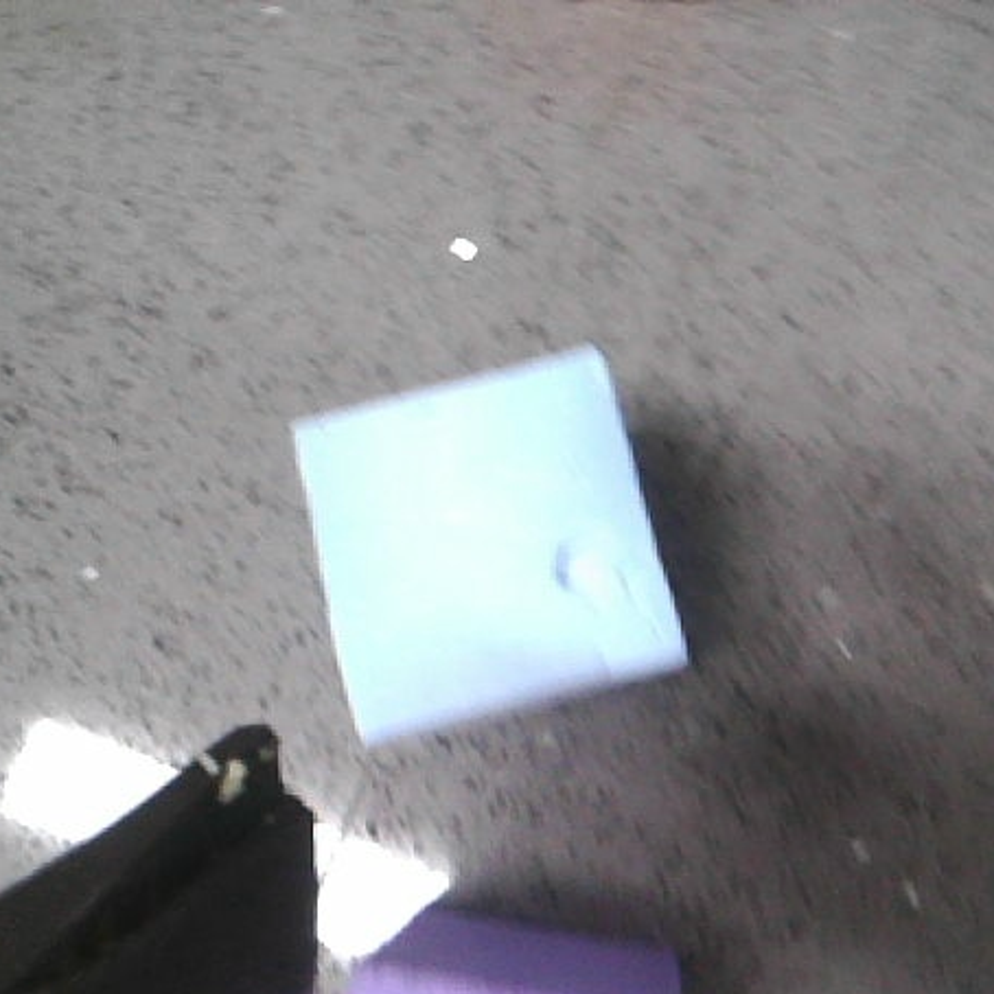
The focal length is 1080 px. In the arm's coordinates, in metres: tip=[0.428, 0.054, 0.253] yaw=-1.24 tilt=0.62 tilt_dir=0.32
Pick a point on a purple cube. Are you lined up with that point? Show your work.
Purple cube: pixel (467, 984)
Where the gripper would land if it went straight down: (661, 793)
Error right in the picture ≈ -0.033 m
Error up in the picture ≈ -0.030 m
Picture right, in the arm's axes = (cos(yaw), sin(yaw)) = (cos(-1.24), sin(-1.24)) = (0.325, -0.946)
Picture up, in the arm's axes = (-sin(yaw), cos(yaw)) = (0.946, 0.325)
Move = error right · picture right + error up · picture up = -0.033 · (0.325, -0.946) + (-0.030) · (0.946, 0.325) = (-0.039, 0.021) m
Goal = tip + move = (0.428, 0.054) + (-0.039, 0.021) = (0.389, 0.075) m
Length of the move = √((-0.039)² + 0.021²) = 0.044 m
Lined up (within 0.02 m)? 0.044 ≥ 0.02, so no
